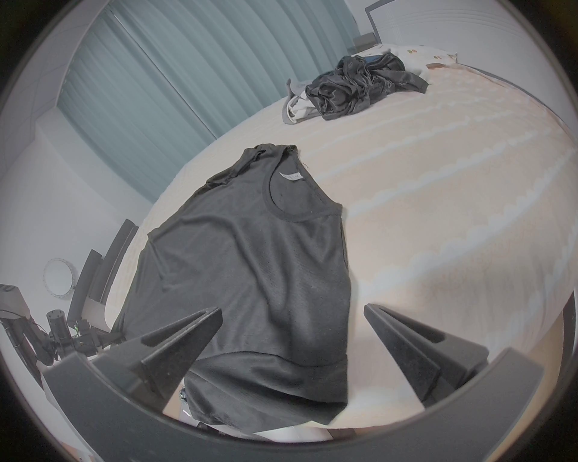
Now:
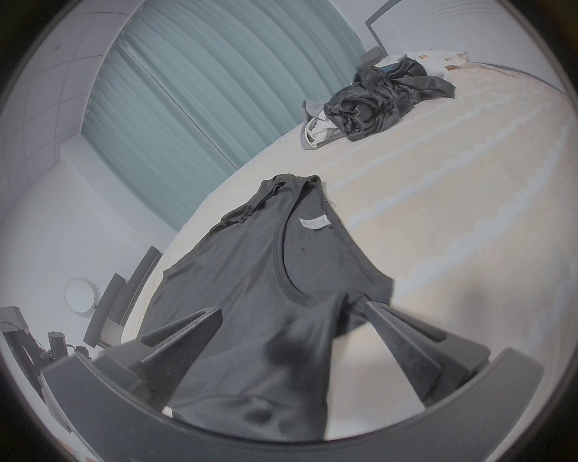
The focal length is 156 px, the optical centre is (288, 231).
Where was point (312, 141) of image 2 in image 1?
[293, 116]
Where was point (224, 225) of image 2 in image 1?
[208, 187]
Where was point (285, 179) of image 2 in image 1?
[266, 147]
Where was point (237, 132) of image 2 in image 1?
[220, 102]
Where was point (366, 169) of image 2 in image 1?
[332, 143]
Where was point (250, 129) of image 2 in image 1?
[234, 99]
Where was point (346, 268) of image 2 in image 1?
[307, 205]
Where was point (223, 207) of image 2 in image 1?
[206, 174]
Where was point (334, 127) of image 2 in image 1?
[313, 106]
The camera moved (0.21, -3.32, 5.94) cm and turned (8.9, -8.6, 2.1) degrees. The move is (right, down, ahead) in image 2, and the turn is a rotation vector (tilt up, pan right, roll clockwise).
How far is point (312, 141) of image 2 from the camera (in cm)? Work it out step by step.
In image 1: (293, 116)
Lens distortion: too large to triangulate
Depth ≈ 36.3 cm
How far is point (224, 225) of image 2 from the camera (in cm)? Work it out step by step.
In image 1: (208, 187)
Lens distortion: too large to triangulate
Depth ≈ 35.3 cm
